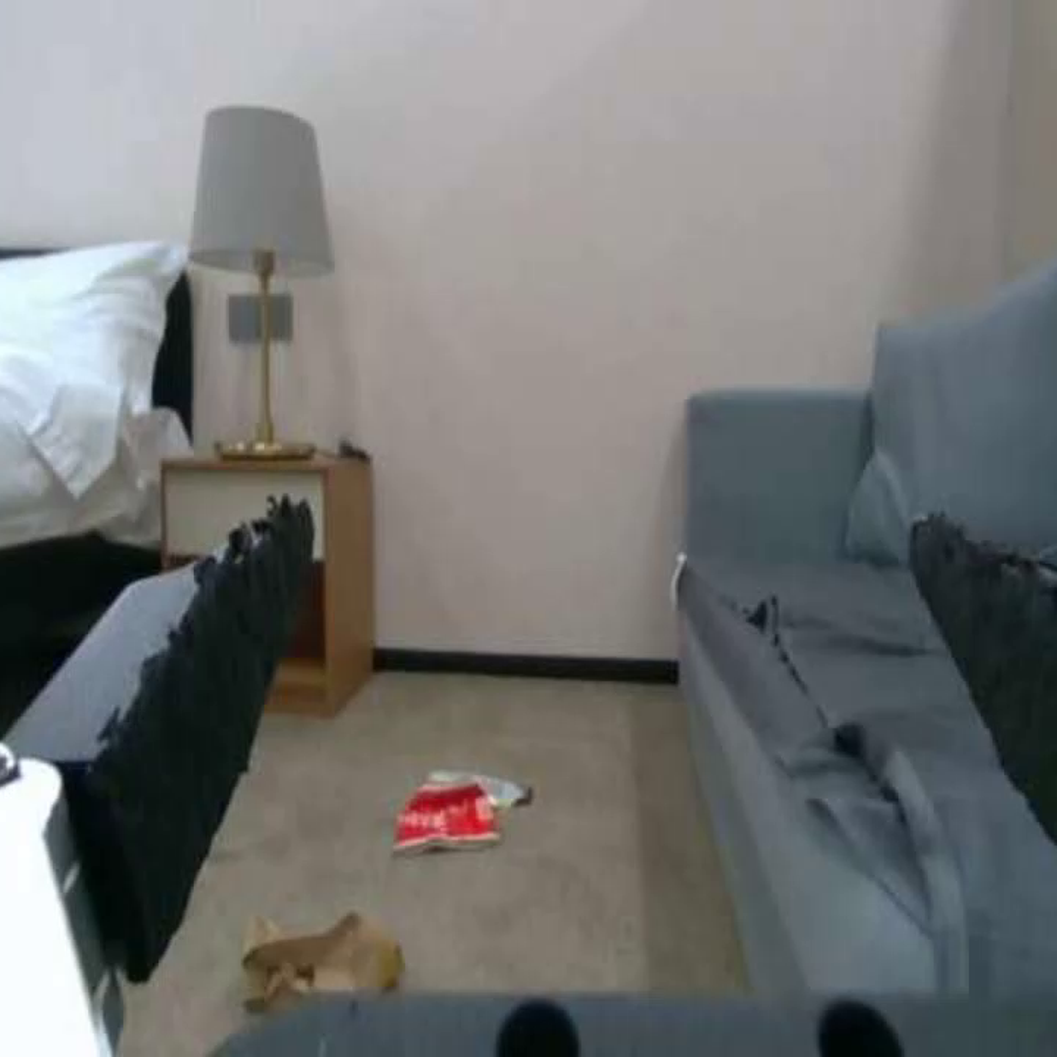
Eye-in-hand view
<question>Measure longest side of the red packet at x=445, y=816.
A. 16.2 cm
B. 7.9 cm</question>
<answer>A. 16.2 cm</answer>
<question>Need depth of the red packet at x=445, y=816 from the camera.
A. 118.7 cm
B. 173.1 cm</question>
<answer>A. 118.7 cm</answer>
